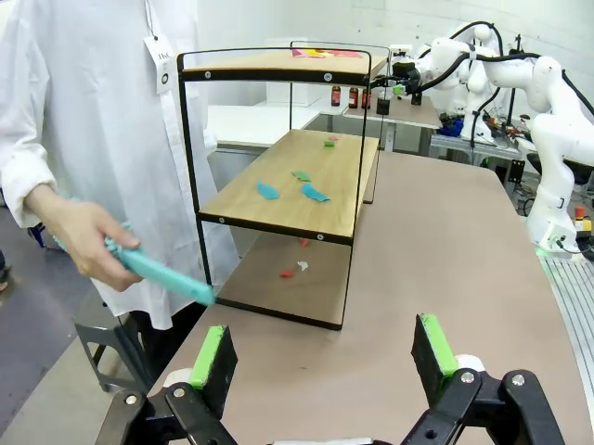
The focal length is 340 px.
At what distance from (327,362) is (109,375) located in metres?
1.261

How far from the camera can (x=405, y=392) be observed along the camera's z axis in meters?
0.372

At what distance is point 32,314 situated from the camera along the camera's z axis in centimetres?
140.2

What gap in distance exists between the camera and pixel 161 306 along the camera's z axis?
62.7 cm

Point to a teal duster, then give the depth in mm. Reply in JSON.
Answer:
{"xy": [163, 273], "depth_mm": 387}

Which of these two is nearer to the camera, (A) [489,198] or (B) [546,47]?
(A) [489,198]

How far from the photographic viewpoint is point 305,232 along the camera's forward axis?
1.280 feet

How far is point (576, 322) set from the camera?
61.1cm

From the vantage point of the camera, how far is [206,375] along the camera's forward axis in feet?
0.338

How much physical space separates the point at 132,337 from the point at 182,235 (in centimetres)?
65.1

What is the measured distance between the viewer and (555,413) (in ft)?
1.010

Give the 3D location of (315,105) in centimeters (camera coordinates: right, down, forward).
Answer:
(9.8, -81.9, 214.6)

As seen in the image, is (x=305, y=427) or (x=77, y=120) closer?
(x=305, y=427)

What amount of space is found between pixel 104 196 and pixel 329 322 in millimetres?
429

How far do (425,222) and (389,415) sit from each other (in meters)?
0.473

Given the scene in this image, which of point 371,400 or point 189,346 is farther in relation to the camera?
point 189,346

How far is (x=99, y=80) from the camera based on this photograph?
16.90 inches

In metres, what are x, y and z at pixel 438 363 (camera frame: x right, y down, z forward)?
(0.046, 0.046, 0.101)
